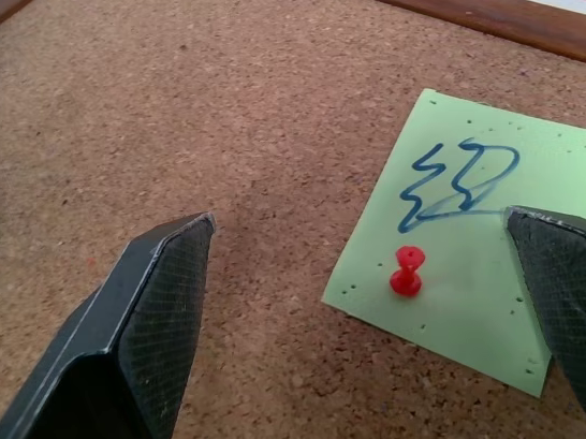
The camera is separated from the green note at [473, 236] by 4 inches.
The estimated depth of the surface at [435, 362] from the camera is 4 inches.
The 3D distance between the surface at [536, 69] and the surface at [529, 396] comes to 4 inches.
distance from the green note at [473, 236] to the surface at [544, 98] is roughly 2 inches
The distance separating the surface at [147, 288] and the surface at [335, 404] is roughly 2 inches.
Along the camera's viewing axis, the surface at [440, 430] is 3 inches out.
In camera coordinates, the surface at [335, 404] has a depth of 4 inches.
